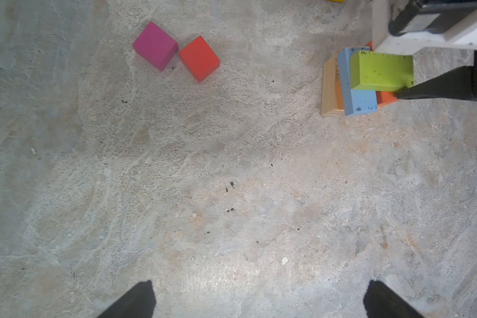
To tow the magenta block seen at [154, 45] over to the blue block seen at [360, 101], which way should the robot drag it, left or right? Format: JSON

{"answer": "right"}

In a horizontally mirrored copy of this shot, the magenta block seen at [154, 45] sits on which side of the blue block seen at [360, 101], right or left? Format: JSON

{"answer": "right"}

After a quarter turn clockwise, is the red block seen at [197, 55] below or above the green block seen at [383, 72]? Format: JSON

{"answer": "above"}

